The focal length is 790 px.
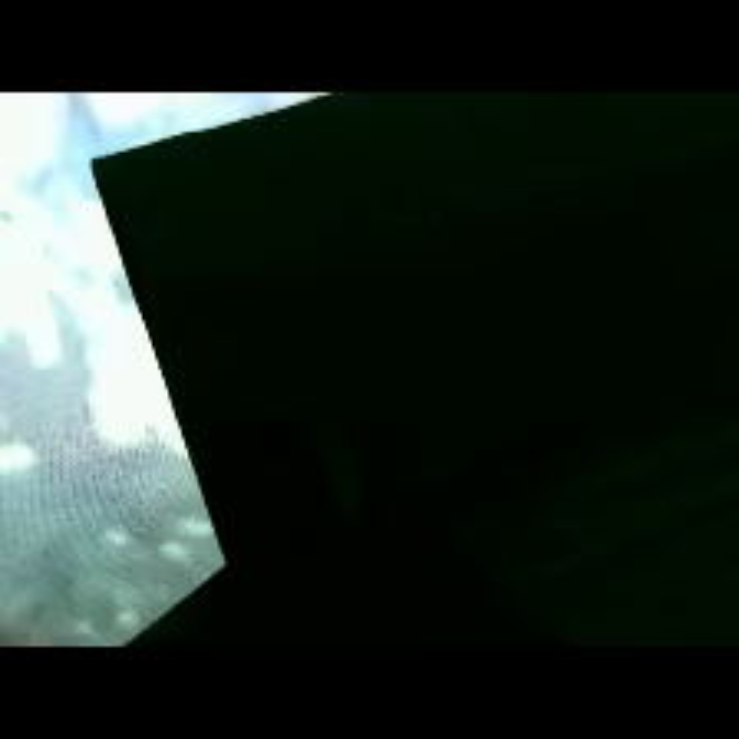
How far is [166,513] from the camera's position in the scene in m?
0.197

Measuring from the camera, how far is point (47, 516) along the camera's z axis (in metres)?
0.188

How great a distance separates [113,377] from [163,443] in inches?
0.80

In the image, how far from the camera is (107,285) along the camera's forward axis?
0.579ft

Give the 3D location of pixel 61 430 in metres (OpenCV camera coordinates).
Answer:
(-0.066, 0.011, 0.183)

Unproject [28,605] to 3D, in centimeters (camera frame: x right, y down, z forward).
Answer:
(-7.7, 5.5, 19.3)

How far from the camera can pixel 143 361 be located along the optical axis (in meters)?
0.184

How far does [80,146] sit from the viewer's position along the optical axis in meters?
0.166

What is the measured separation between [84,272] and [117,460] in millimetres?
46

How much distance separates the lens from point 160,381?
0.187 m

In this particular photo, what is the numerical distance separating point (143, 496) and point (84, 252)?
0.061 metres

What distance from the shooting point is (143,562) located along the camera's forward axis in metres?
0.199

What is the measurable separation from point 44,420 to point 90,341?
0.021 m

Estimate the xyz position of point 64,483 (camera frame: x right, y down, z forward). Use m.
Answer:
(-0.066, 0.024, 0.187)

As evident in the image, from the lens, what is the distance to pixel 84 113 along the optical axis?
0.540 feet

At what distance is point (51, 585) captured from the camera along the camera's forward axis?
0.635ft

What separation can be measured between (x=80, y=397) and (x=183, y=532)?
0.044m

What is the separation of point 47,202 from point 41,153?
0.010 metres
